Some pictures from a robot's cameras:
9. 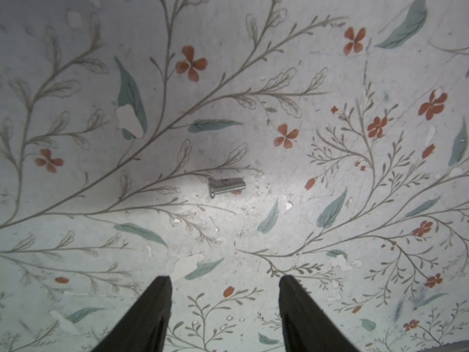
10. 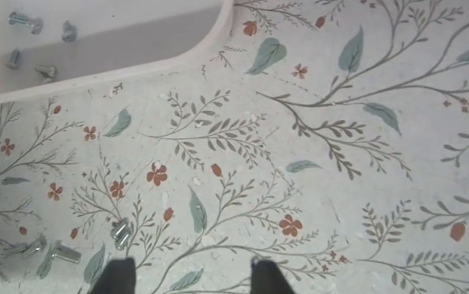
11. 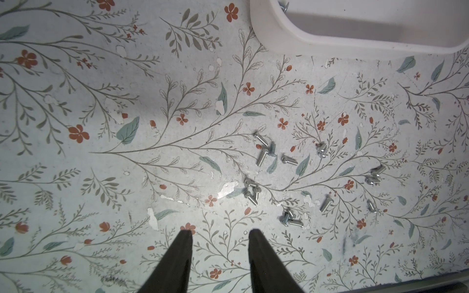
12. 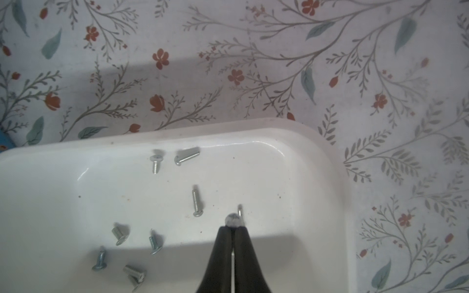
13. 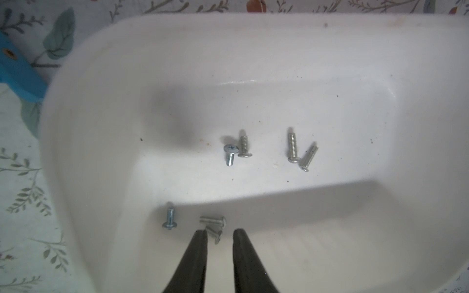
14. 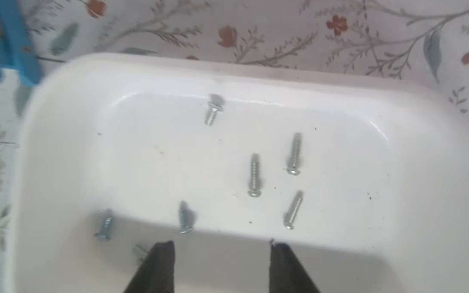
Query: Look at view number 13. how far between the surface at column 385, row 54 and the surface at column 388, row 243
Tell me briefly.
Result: Roughly 14.6 cm in a straight line.
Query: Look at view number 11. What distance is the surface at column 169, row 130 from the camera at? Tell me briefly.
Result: Roughly 18.9 cm from the viewpoint.
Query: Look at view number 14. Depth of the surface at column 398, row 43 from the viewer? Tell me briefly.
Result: Its depth is about 20.8 cm.
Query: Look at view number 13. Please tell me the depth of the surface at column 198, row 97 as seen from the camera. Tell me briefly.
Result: Roughly 11.2 cm from the viewpoint.
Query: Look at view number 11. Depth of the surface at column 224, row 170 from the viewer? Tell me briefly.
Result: Looks like 20.8 cm.
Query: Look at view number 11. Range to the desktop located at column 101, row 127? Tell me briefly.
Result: Roughly 17.6 cm.
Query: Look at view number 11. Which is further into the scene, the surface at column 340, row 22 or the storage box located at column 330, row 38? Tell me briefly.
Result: The surface at column 340, row 22 is further away.
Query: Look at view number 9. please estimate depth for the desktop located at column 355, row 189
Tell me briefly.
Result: Depth: 13.6 cm.
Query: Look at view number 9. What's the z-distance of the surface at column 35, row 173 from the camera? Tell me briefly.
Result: 9.9 cm from the camera.
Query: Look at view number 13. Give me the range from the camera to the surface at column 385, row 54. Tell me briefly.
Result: That's 10.7 cm.
